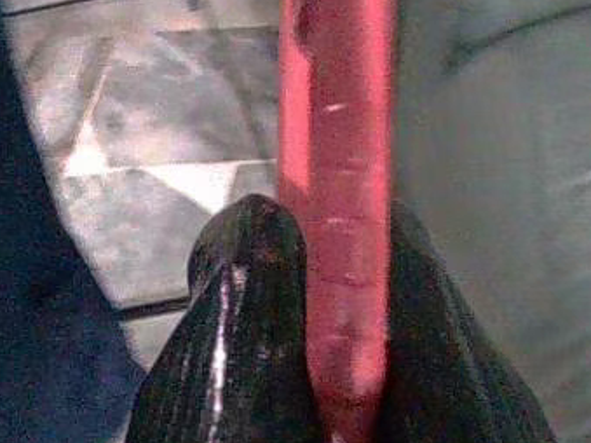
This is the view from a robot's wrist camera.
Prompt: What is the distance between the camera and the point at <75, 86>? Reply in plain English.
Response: The point at <75, 86> sits 108.1 centimetres from the camera.

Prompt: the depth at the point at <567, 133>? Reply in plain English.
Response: The point at <567, 133> appears at a camera distance of 48.7 centimetres.

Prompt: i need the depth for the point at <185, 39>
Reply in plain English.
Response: Seen from the camera, the point at <185, 39> lies at a depth of 114.5 centimetres.

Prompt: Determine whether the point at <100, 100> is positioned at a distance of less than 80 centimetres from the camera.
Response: No

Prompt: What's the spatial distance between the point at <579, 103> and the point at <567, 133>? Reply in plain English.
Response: Between the point at <579, 103> and the point at <567, 133>, the distance is 2.4 centimetres.

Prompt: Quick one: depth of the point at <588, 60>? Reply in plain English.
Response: The distance from the camera to the point at <588, 60> is 50.4 centimetres.

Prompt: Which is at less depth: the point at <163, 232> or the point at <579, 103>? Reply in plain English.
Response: Of the point at <163, 232> and the point at <579, 103>, nearest the camera position is the point at <579, 103>.

